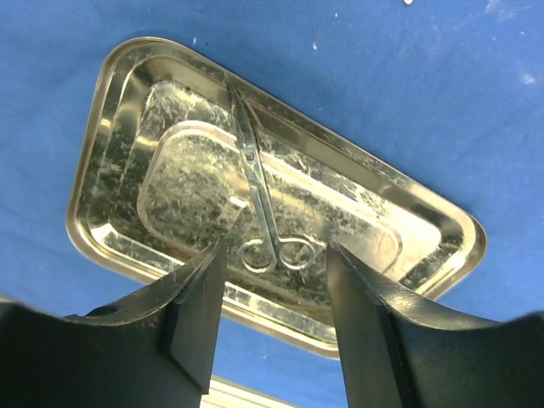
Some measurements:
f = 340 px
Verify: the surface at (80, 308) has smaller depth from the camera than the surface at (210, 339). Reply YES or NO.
NO
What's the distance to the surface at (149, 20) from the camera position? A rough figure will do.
156 mm
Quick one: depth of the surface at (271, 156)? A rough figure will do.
193 mm
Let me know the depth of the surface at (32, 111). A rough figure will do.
187 mm
